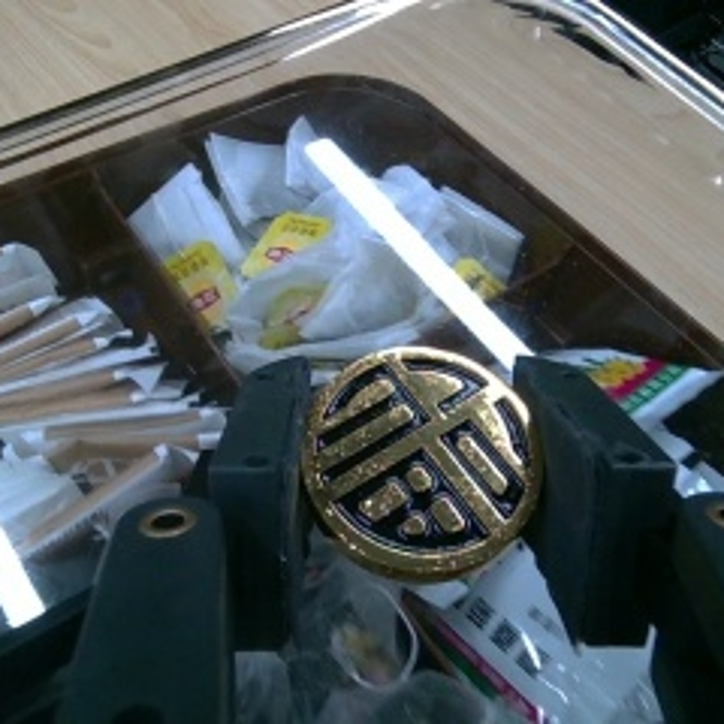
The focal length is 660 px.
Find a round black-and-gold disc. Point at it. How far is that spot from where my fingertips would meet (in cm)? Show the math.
Where the fingertips would meet: at (406, 400), depth ≈ 11.2 cm
Round black-and-gold disc: at (420, 457), depth ≈ 9.1 cm
Forward = object depth - fingertip depth = 9.1 - 11.2 = -2.1 cm
Right of the fingertips ≈ 0.0 cm
Down from the fingertips ≈ 0.7 cm
Total distance = sqrt(forward^2 + right^2 + down^2) = sqrt((-2.1)^2 + 0.0^2 + 0.7^2) = 2.2 cm
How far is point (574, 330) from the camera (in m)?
0.245
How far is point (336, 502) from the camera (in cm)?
8.8
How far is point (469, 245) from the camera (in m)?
0.252
